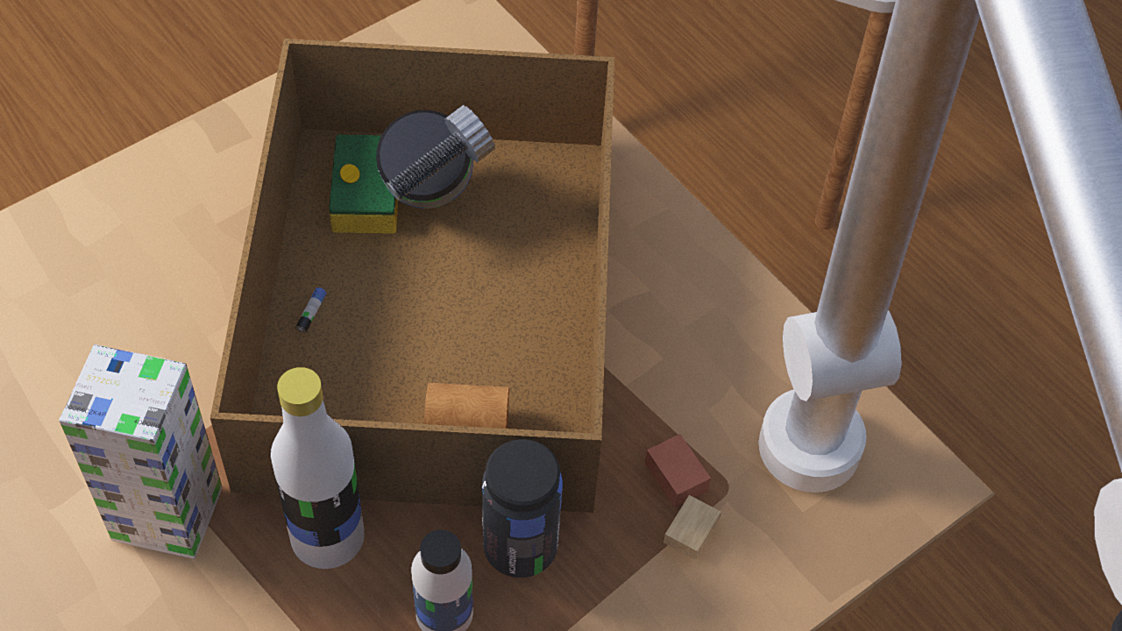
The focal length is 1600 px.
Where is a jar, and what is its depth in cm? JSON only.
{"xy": [521, 508], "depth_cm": 119.3}
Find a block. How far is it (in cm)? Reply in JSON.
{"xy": [677, 470], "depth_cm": 132.6}
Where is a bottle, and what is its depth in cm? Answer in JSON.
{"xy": [442, 584], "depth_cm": 118.7}
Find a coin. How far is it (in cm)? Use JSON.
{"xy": [350, 173], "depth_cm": 146.6}
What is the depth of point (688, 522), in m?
1.308
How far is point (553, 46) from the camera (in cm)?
248.8
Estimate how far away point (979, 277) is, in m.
2.266
